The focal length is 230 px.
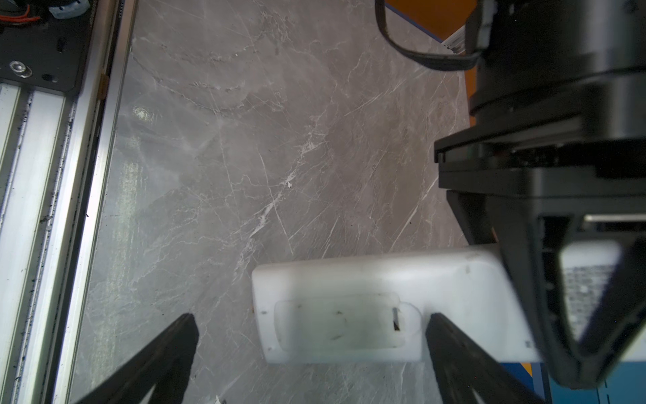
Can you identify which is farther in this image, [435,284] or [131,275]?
[131,275]

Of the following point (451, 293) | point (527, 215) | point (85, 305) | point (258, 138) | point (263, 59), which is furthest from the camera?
point (263, 59)

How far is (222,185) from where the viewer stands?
280mm

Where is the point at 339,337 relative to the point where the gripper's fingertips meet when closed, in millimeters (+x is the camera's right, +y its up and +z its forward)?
(13, -12, 12)

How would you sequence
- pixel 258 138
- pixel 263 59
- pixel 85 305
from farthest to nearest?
1. pixel 263 59
2. pixel 258 138
3. pixel 85 305

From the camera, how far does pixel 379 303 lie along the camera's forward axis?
0.104 meters

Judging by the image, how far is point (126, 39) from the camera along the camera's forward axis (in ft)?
0.839

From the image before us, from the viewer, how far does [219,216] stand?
0.273 m

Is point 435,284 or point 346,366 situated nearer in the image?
point 435,284

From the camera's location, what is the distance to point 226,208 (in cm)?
27.8

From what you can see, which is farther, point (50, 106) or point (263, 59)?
point (263, 59)

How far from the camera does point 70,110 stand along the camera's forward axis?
0.739 ft

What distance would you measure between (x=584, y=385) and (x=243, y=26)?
0.434 m

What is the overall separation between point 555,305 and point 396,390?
1.234 feet

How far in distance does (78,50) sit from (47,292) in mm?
218

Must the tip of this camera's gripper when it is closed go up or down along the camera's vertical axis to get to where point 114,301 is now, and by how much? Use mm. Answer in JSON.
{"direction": "down", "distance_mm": 45}

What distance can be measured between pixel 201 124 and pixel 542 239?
12.27 inches

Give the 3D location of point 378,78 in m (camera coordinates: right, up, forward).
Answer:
(0.126, 0.218, 0.450)

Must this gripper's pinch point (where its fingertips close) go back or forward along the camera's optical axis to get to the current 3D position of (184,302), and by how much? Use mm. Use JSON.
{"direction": "forward", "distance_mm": 149}

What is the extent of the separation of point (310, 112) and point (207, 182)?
0.184 meters

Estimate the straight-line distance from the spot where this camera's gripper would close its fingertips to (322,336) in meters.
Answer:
0.019

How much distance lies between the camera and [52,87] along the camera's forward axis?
21.6cm

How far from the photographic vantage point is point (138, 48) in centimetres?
25.9

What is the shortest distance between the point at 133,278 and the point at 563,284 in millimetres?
312

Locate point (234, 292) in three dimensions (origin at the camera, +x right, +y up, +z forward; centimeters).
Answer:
(-9.6, -10.7, 26.9)

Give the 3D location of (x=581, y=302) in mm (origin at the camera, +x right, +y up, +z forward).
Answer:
(107, -40, 91)

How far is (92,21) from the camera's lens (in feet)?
0.794
